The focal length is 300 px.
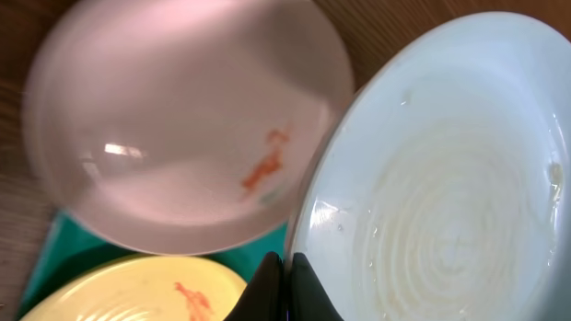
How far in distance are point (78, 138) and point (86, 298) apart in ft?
0.398

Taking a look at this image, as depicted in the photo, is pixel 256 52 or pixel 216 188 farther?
pixel 216 188

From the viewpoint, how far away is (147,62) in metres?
0.165

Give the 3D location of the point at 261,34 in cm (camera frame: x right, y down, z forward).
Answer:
(-1.5, -7.5, 17.8)

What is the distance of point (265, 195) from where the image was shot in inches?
9.52

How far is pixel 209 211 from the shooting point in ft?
0.746

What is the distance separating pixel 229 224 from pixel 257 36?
14.0cm

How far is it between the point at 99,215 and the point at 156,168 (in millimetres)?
43

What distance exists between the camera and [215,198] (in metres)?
0.225

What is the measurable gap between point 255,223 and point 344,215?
0.142m

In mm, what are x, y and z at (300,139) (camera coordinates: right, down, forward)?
(11, -16, 225)

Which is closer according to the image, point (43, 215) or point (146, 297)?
point (43, 215)

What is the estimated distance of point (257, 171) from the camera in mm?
230

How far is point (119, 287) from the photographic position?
21.6 centimetres

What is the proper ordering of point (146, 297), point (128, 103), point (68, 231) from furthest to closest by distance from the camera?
point (146, 297), point (68, 231), point (128, 103)

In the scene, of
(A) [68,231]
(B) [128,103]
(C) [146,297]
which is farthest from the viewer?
(C) [146,297]

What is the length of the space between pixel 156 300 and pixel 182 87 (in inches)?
6.69

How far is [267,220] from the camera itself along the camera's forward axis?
0.241 metres

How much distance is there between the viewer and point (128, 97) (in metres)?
0.169

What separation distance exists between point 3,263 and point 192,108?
6.09 inches

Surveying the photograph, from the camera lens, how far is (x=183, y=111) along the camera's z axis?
0.188 meters

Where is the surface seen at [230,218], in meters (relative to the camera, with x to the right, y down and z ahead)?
(-0.044, 0.046, 0.237)
